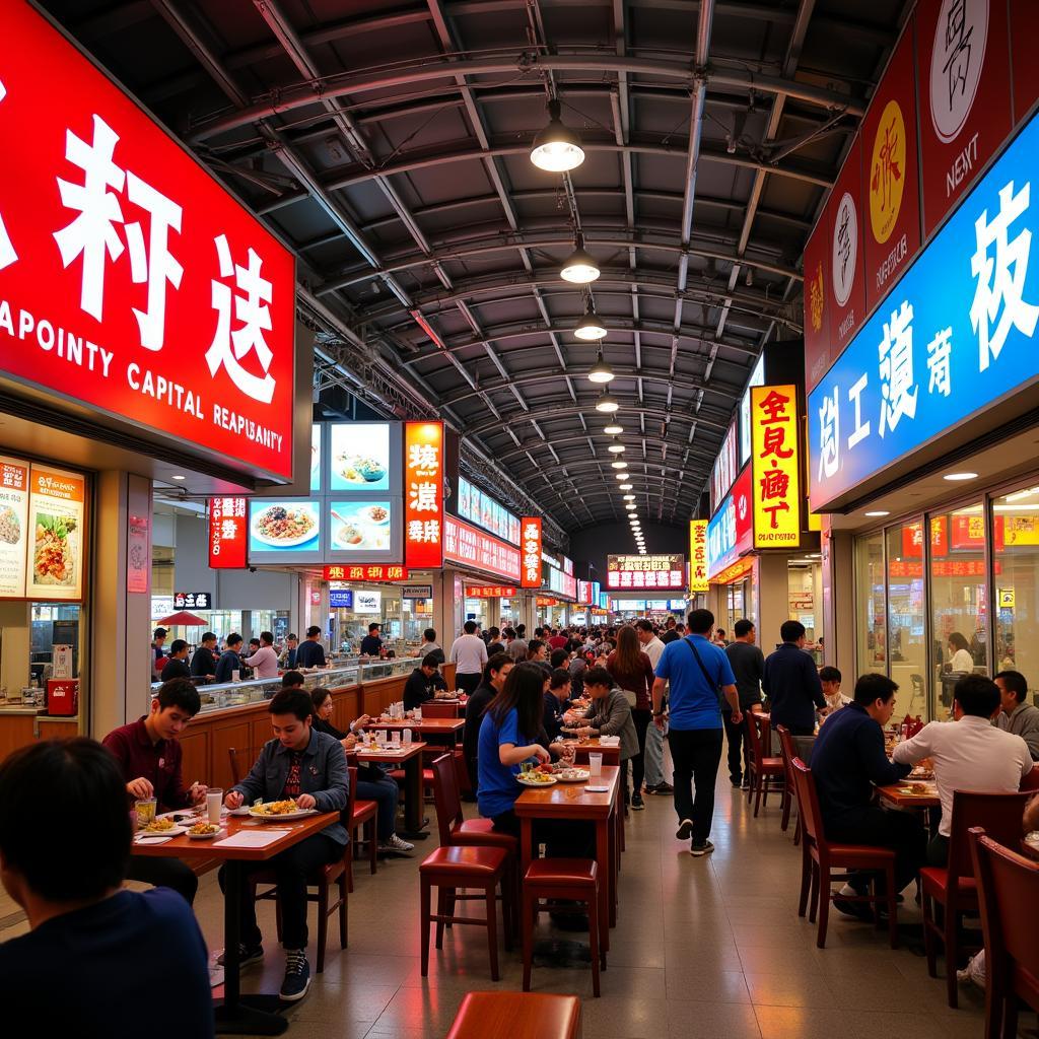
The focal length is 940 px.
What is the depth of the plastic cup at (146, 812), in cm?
469.5
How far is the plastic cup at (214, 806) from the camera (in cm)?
475.4
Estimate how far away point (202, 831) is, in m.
4.492
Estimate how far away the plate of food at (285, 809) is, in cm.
491.8
